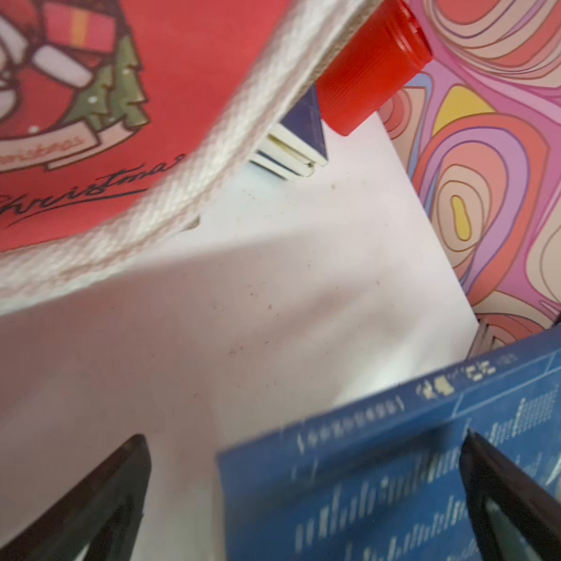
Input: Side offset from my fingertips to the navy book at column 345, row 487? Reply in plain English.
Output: For the navy book at column 345, row 487: 1.2 cm right.
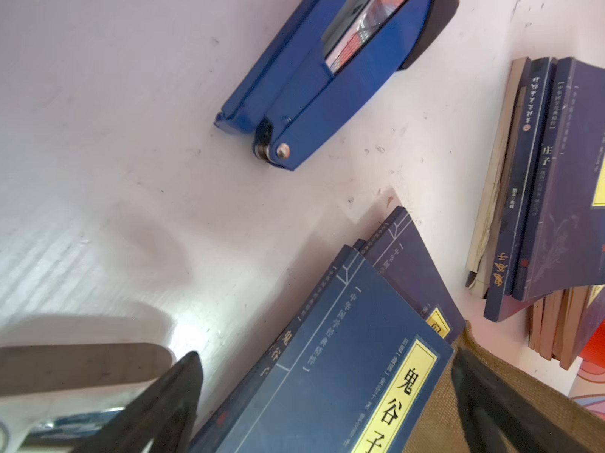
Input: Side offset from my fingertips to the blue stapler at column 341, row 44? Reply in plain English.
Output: For the blue stapler: 0.8 cm right.
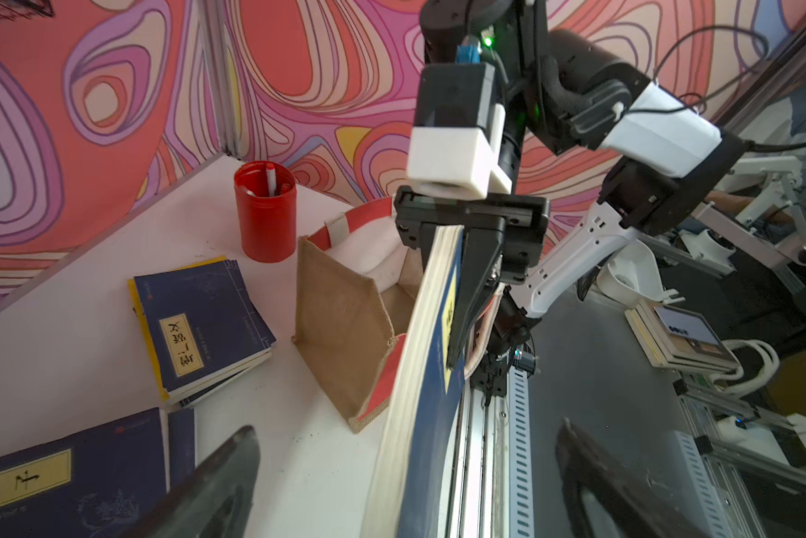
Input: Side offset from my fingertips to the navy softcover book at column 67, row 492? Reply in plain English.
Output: For the navy softcover book at column 67, row 492: 34.5 cm left.
